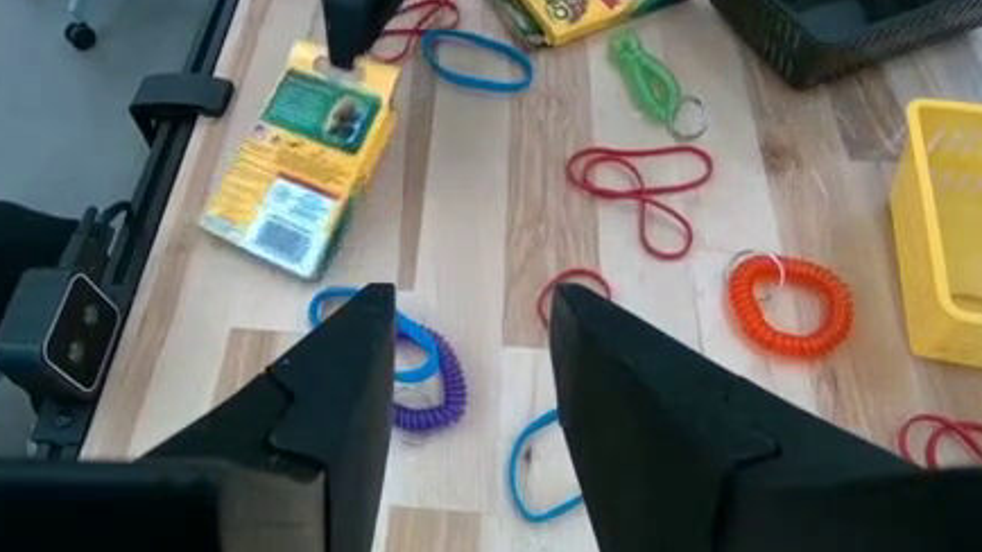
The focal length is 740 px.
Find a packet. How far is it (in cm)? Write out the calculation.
Position in the image: (297, 157)
Endpoints: (255, 254), (348, 75)
Size in the image = √((348 − 255)² + (254 − 75)²) = 202 px
Physical size ≈ 10.5 cm
Distance from the camera = focal length × physical size / size in the image = 740 × 10.5 / 202 = 38.5 cm
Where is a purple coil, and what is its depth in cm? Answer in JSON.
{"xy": [453, 387], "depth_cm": 32.8}
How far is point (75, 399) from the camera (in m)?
0.328
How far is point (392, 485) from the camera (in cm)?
30.9
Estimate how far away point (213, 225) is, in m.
0.380
